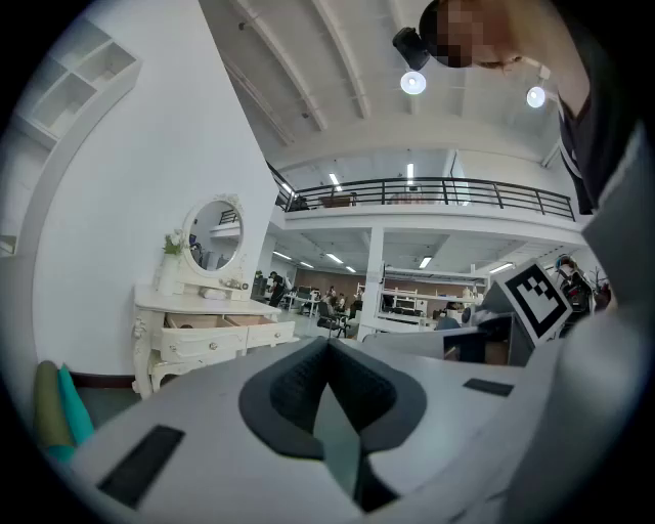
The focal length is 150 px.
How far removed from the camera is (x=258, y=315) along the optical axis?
991mm

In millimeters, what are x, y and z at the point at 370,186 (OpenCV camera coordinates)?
(1105, -1741, 3409)

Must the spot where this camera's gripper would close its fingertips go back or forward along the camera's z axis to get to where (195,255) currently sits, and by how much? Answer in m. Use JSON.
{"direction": "forward", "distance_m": 0.807}

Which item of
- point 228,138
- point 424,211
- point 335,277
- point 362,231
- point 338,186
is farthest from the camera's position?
point 335,277

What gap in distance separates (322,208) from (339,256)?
2.260m

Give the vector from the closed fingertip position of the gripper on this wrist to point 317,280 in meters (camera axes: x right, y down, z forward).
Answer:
(-0.302, 0.851, 6.265)

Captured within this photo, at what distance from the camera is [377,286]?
2574 millimetres

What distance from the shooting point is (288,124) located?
3936mm

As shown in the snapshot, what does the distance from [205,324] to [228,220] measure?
32.80 inches

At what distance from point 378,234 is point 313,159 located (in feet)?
10.546

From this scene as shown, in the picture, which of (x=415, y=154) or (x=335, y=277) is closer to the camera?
(x=415, y=154)

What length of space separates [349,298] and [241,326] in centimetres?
557.8

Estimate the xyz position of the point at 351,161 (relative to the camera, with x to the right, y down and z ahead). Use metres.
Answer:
(0.904, -3.323, 4.658)

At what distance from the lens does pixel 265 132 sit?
4.039 metres

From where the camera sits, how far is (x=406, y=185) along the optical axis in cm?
303.3

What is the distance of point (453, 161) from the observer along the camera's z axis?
318.0 centimetres

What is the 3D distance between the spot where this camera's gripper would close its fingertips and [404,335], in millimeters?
54

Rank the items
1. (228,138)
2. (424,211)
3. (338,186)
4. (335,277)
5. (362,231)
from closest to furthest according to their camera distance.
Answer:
(228,138)
(424,211)
(362,231)
(338,186)
(335,277)

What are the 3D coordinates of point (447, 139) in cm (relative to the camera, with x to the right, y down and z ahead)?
(297.6, -290.4, 256.4)

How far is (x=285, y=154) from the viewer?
4664 millimetres

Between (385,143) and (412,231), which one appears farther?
(385,143)

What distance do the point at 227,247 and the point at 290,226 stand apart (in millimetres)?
2727

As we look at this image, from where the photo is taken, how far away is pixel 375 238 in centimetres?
279.9

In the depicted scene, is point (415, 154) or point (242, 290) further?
point (415, 154)

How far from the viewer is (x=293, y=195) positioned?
13.999ft

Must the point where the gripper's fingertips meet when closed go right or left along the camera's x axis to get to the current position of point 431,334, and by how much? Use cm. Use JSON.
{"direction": "right", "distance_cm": 6.8}

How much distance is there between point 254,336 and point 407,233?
11.425ft
